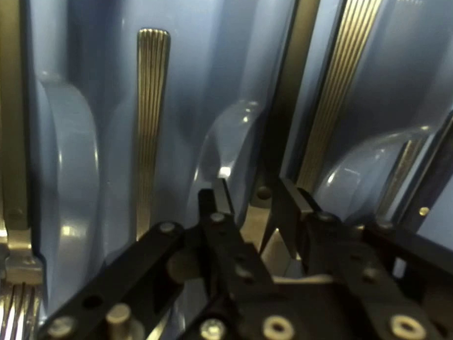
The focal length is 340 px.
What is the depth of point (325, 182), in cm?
17.8
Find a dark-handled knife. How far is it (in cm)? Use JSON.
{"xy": [292, 75], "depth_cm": 15.0}
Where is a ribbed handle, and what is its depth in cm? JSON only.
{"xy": [152, 84], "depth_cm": 15.3}
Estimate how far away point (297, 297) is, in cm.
8.7
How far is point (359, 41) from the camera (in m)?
0.15
